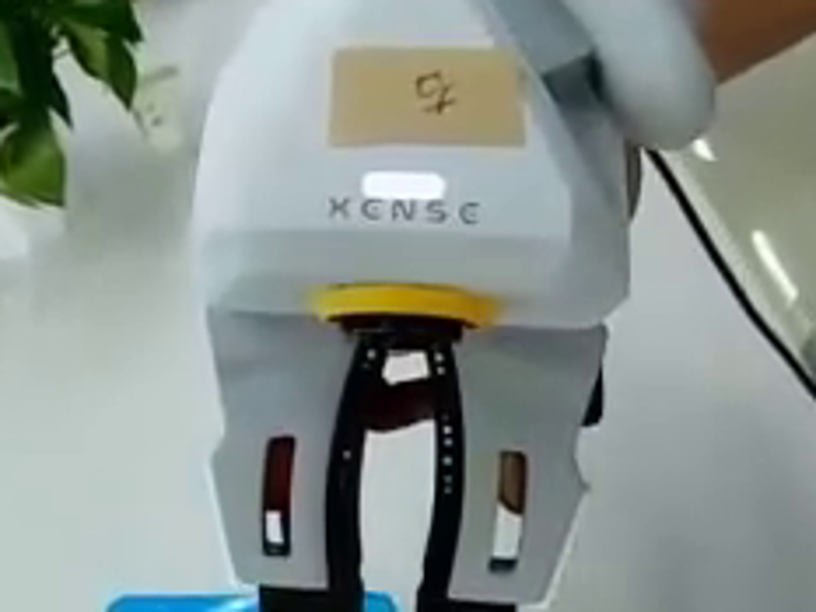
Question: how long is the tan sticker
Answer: approximately 2.5 cm

